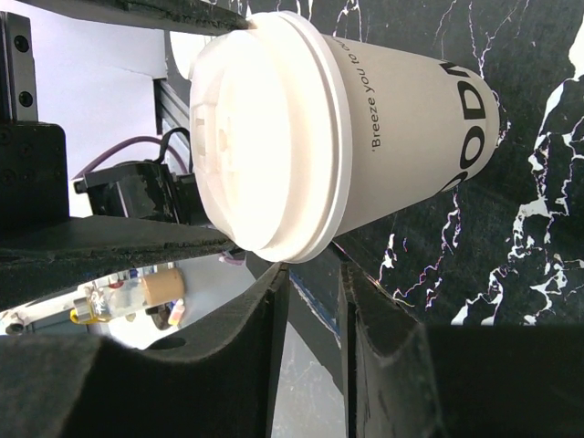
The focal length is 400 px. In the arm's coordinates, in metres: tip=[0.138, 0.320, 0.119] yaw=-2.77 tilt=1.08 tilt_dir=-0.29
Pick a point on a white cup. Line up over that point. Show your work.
White cup: at (346, 127)
Spot straight below the gripper: (481, 222)
Gap right in the picture ≈ 0.023 m, ignoring height (the point only appears left of the landing spot because of the viewpoint)
Gap up in the picture ≈ 0.053 m
Picture right, in the arm's axes = (cos(yaw), sin(yaw)) = (cos(-2.77), sin(-2.77)) = (-0.932, -0.363)
Picture up, in the arm's axes = (-sin(yaw), cos(yaw)) = (0.363, -0.932)
Move = gap right * picture right + gap up * picture up = 0.023 * (-0.932, -0.363) + 0.053 * (0.363, -0.932) = (-0.002, -0.058) m
Target = tip + move = (0.138, 0.320) + (-0.002, -0.058) = (0.136, 0.262) m
Length of the move = sqrt((-0.002)^2 + (-0.058)^2) = 0.058 m
Lined up to begin with (within 0.02 m)? 0.058 >= 0.02, so no
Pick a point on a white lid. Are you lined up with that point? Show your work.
White lid: at (270, 113)
Spot straight below the gripper: (481, 222)
Gap right in the picture ≈ 0.004 m
Gap up in the picture ≈ 0.056 m
Picture right, in the arm's axes = (cos(yaw), sin(yaw)) = (cos(-2.77), sin(-2.77)) = (-0.932, -0.363)
Picture up, in the arm's axes = (-sin(yaw), cos(yaw)) = (0.363, -0.932)
Move = gap right * picture right + gap up * picture up = 0.004 * (-0.932, -0.363) + 0.056 * (0.363, -0.932) = (0.017, -0.054) m
Target = tip + move = (0.138, 0.320) + (0.017, -0.054) = (0.155, 0.266) m
Length of the move = sqrt(0.017^2 + (-0.054)^2) = 0.057 m
Lined up (within 0.02 m)? 0.057 >= 0.02, so no
